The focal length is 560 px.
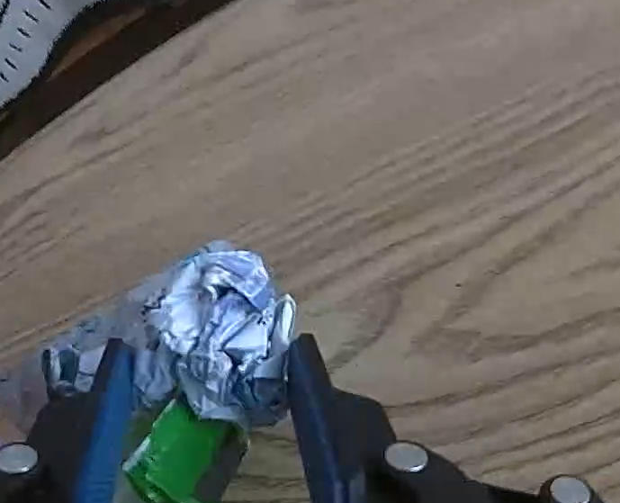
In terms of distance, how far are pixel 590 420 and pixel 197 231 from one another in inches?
6.02

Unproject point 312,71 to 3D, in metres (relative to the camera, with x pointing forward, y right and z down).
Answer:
(0.218, 0.003, -0.073)

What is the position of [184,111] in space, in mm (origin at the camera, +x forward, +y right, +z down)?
(249, -58, -66)

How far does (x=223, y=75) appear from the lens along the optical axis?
24.7cm

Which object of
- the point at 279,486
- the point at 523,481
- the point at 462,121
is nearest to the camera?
the point at 523,481

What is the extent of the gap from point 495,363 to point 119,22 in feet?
2.380

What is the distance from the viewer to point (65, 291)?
0.232m

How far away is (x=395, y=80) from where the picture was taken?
0.639ft

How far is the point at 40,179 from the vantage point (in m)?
0.291

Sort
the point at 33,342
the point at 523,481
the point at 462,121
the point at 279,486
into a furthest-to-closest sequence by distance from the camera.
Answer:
1. the point at 33,342
2. the point at 462,121
3. the point at 279,486
4. the point at 523,481

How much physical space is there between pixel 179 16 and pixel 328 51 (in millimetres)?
582

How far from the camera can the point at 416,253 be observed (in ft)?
0.530

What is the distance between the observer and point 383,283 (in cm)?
16.2

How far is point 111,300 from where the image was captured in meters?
0.214

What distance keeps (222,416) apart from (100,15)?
716 mm

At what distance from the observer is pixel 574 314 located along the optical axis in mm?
131

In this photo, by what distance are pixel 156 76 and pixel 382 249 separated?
175 mm

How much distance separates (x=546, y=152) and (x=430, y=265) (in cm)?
5.0

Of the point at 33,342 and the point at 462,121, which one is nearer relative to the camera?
the point at 462,121

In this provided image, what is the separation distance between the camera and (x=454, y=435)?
0.133 metres

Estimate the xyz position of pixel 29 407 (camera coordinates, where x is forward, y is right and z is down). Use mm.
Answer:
(165, -93, 55)

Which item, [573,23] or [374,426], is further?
[573,23]

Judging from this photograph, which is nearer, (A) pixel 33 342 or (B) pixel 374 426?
(B) pixel 374 426
